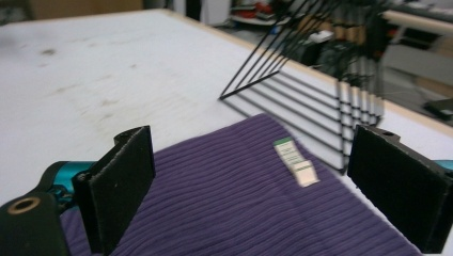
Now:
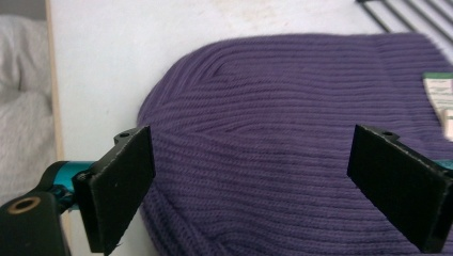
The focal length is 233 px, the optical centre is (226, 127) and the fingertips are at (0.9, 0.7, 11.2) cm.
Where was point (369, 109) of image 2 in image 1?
[242, 185]
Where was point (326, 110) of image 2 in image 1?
[208, 200]
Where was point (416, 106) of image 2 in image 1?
[275, 169]
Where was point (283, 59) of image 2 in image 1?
[164, 171]
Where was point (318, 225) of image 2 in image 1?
out of view
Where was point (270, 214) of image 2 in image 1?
out of view
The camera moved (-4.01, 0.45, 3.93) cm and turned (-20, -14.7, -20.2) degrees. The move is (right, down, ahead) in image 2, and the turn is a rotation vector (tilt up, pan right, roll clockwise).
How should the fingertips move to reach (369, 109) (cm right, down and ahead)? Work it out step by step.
Same point in image 1: (242, 185)
Lens distortion: small
With the camera's turn undone = (242, 185) rotated by (20, 14.7, 20.2) degrees = (295, 117)
Disparity in x = 295 − 369 = -74 px
Pixels from centre = 295 − 226 = 69 px
Depth = (focal length × move right − pixels from centre × move ahead) / disparity = (233 × (-4.01) − 69 × 3.93) / (-74) = (-934.33 − 271.17) / (-74) = -1205.5 / (-74) = 16.3 cm
Right of the camera = (x − centre x) × depth / focal length = (369 − 226) × 16.3 / 233 = 10.0 cm
Down from the camera = (y − centre y) × depth / focal length = (109 − 127) × 16.3 / 233 = -1.3 cm
From the fingertips = (right, down, depth) − fingertips = (10.0, -1.3, 16.3) − (0.9, 0.7, 11.2) = (9.1, -2.0, 5.1) cm
Is that point where the fingertips would close? no
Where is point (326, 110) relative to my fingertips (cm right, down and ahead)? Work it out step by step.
Same point in image 1: (208, 200)
Lens distortion: small
With the camera's turn undone = (208, 200) rotated by (20, 14.7, 20.2) degrees = (258, 118)
Disparity in x = 258 − 326 = -68 px
Pixels from centre = 258 − 226 = 32 px
Depth = (focal length × move right − pixels from centre × move ahead) / disparity = (233 × (-4.01) − 32 × 3.93) / (-68) = (-934.33 − 125.76) / (-68) = -1060.09 / (-68) = 15.6 cm
Right of the camera = (x − centre x) × depth / focal length = (326 − 226) × 15.6 / 233 = 6.7 cm
Down from the camera = (y − centre y) × depth / focal length = (110 − 127) × 15.6 / 233 = -1.1 cm
From the fingertips = (right, down, depth) − fingertips = (6.7, -1.1, 15.6) − (0.9, 0.7, 11.2) = (5.8, -1.8, 4.4) cm
Is that point where the fingertips would close? no
